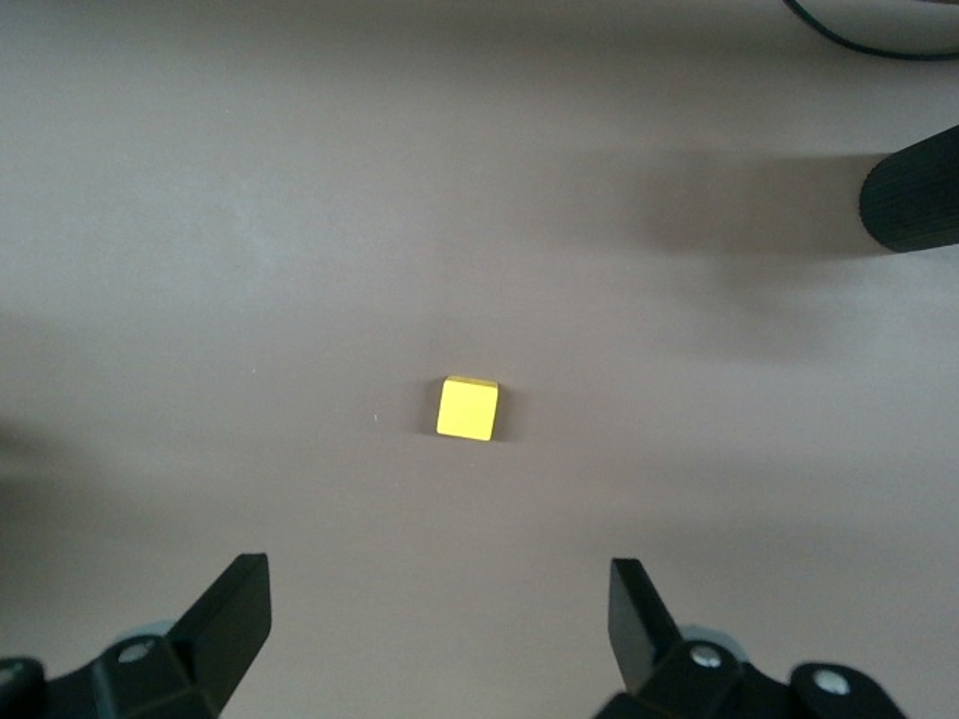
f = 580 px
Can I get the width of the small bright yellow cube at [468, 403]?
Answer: about 49mm
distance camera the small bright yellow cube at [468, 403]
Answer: about 528mm
